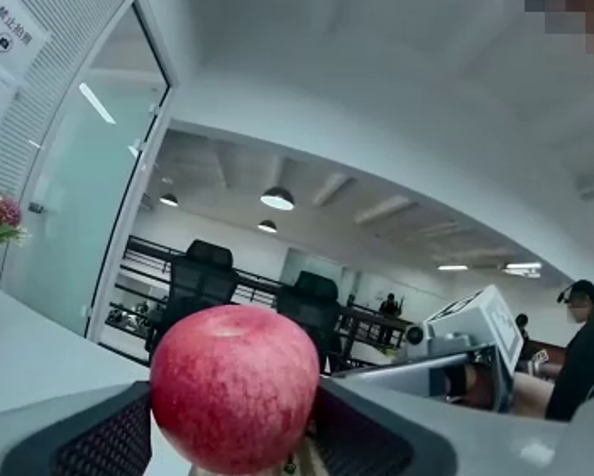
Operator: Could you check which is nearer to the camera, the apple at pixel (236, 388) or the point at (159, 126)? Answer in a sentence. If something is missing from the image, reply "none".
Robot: Of the point at (159, 126) and the apple at pixel (236, 388), the one nearer the lens is the apple at pixel (236, 388).
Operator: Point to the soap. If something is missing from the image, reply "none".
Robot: none
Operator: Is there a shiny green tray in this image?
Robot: no
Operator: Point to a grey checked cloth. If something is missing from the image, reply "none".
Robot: none
